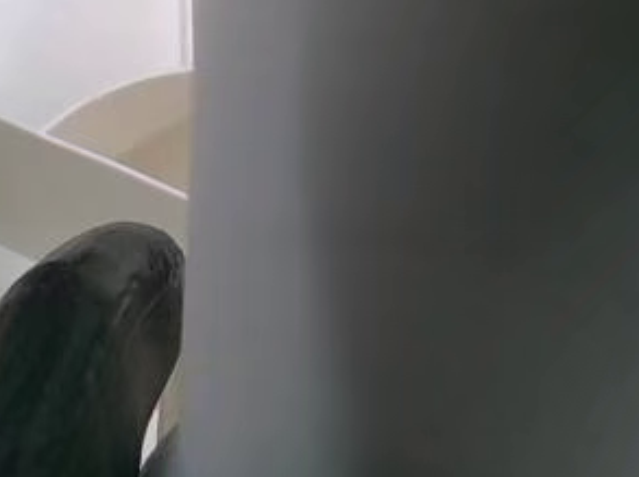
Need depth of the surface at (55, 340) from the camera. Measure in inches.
~2.6 in.
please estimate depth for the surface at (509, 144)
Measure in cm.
~5.5 cm.
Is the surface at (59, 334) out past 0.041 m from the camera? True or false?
True.
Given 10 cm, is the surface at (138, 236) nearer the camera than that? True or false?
True.
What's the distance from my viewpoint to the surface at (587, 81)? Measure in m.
~0.052 m.
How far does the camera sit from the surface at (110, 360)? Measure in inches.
~2.6 in.
